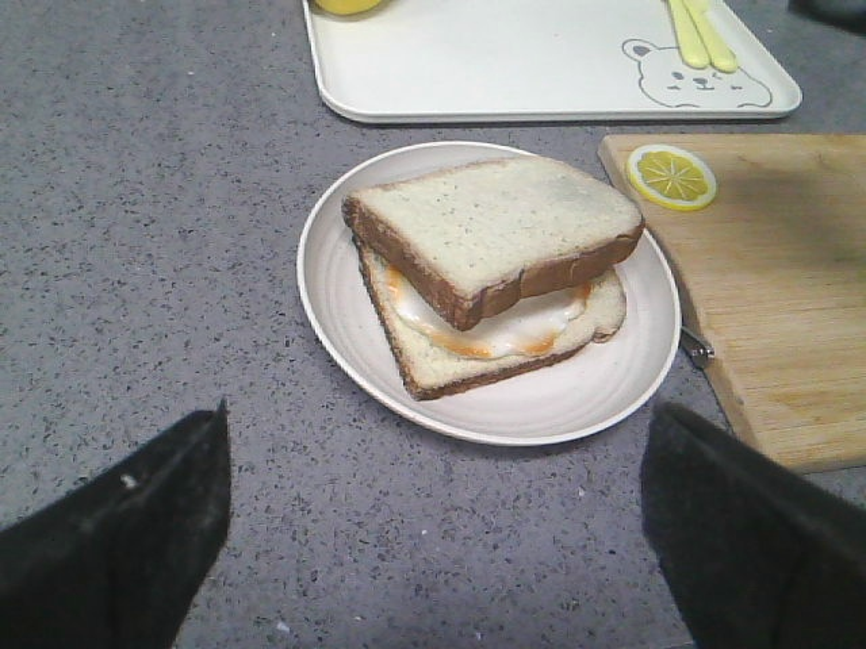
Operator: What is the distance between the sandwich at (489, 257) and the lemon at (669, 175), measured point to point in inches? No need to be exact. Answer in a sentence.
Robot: Going straight from the sandwich at (489, 257) to the lemon at (669, 175) covers 7 inches.
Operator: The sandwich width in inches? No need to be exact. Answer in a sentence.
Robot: The width across the sandwich works out to 6 inches.
